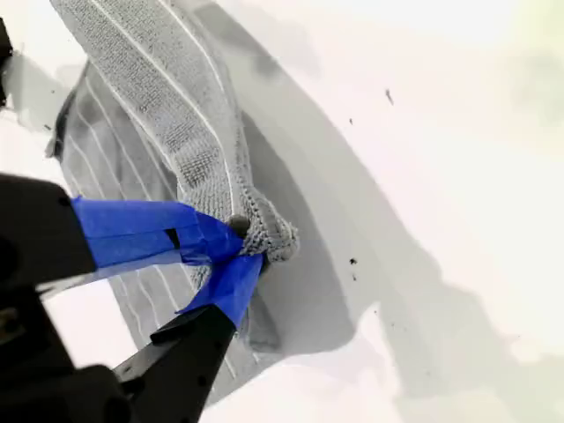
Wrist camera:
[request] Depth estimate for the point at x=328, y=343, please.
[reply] Maybe 205 mm.
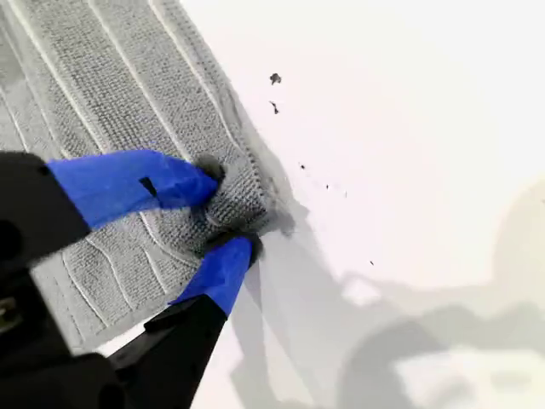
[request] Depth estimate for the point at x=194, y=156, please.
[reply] Maybe 145 mm.
